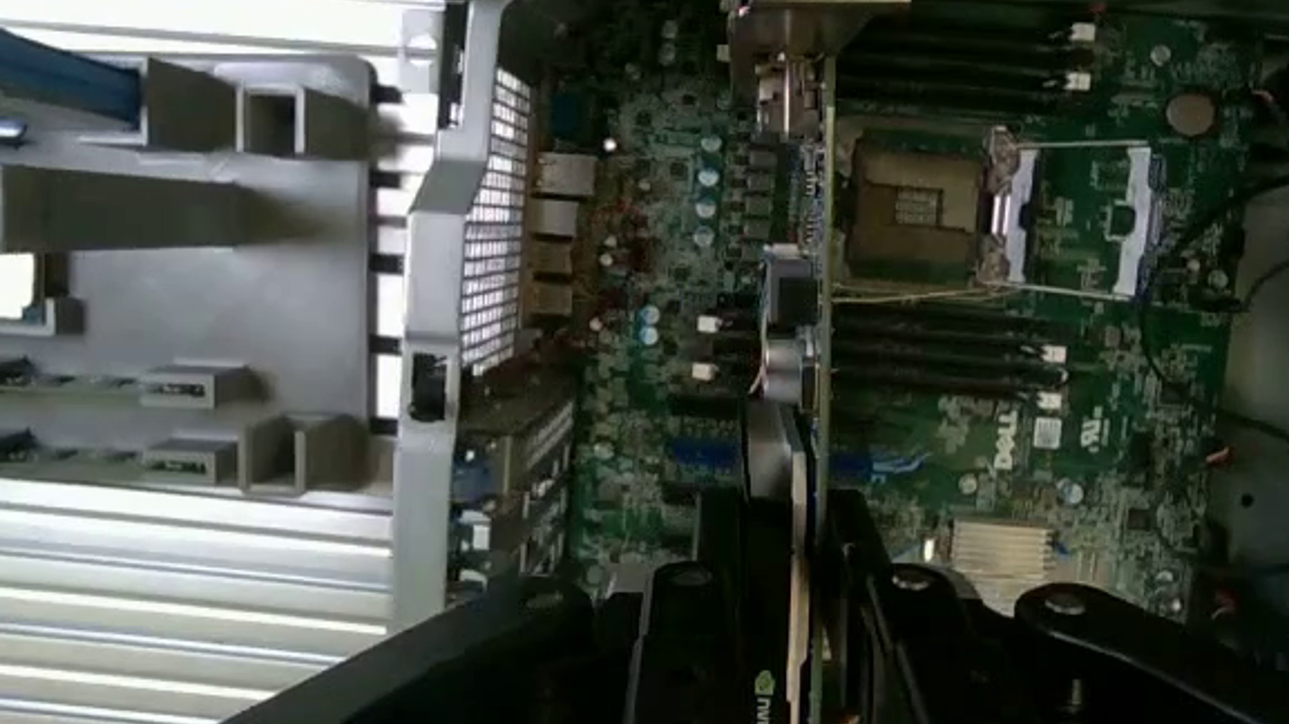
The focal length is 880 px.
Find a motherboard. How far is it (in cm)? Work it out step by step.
Location: (1019, 153)
Edges: (573, 283), (1227, 319)
Size in pixels = sqrt((1227 - 573)^2 + (319 - 283)^2) = 655 px
Physical size ≈ 28.5 cm
Depth = focal length * physical size / size in pixels = 880 * 28.5 / 655 = 38.3 cm
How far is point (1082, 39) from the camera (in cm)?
35.9
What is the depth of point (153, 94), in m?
0.376
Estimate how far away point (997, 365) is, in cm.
38.2
